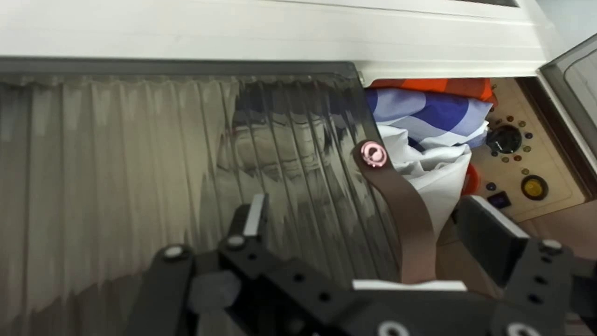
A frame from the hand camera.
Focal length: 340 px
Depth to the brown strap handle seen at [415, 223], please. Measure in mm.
Close to 169 mm.
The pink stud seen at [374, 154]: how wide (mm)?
About 15 mm across.
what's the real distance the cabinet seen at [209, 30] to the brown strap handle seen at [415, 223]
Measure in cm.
Around 14.7 cm.
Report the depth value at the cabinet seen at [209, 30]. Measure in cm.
Roughly 18.4 cm from the viewpoint.
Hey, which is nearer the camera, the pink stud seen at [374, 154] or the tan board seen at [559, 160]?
The pink stud is nearer.
